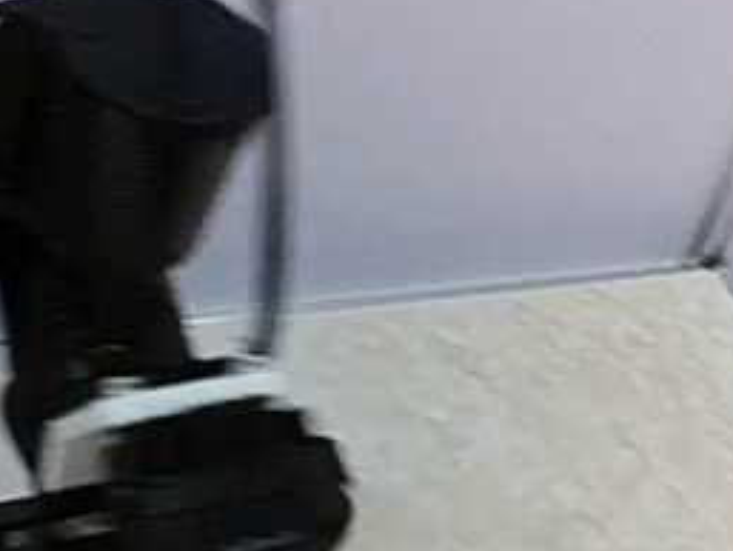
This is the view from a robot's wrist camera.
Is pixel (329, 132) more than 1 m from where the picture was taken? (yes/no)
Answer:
no
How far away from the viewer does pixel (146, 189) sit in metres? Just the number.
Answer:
0.232
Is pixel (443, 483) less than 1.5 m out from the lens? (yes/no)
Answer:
yes
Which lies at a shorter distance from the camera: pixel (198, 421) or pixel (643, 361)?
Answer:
pixel (198, 421)
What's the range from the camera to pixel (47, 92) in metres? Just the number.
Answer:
0.222
